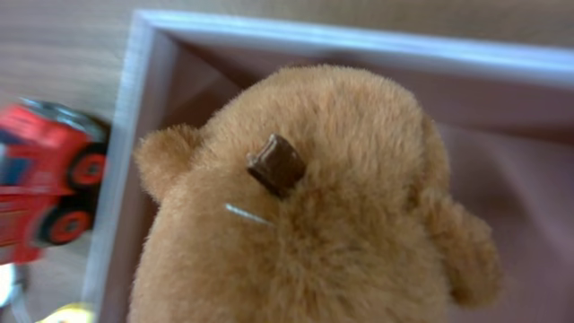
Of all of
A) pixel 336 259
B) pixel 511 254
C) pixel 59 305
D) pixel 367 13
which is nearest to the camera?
pixel 336 259

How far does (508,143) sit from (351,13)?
0.365 feet

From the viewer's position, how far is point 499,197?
0.491 ft

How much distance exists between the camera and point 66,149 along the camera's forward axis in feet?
0.574

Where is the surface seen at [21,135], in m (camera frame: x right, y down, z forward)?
(-0.148, -0.014, 0.162)

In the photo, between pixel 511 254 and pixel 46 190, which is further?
pixel 46 190

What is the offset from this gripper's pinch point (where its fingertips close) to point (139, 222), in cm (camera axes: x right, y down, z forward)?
(-5.4, -1.2, 1.4)

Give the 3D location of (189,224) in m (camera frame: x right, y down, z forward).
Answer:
(-0.020, 0.014, 0.062)

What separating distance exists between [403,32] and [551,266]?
14.3 centimetres

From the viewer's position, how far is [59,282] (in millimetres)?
214

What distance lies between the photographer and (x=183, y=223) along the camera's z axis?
0.062 metres

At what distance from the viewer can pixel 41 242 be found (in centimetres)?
18.3

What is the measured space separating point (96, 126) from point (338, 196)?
7.96 inches

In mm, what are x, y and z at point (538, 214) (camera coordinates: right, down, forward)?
(129, 28, 146)

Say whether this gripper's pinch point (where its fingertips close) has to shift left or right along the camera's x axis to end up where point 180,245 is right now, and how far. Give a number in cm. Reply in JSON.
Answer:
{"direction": "left", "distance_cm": 2.1}

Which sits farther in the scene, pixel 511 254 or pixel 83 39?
pixel 83 39

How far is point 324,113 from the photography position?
63 mm

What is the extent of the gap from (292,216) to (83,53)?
0.236m

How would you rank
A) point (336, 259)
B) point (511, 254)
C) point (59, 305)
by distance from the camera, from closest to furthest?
point (336, 259)
point (511, 254)
point (59, 305)

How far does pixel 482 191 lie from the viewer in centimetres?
15.2

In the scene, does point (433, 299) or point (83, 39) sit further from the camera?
point (83, 39)

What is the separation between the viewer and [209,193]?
0.064m

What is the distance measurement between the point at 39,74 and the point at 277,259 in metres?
0.268

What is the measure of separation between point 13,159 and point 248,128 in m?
0.163

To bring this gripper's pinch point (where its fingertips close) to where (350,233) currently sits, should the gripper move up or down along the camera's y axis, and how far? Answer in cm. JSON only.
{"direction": "up", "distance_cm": 2.0}

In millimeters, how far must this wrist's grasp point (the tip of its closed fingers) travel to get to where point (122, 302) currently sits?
66

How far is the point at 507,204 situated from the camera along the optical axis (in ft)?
0.489
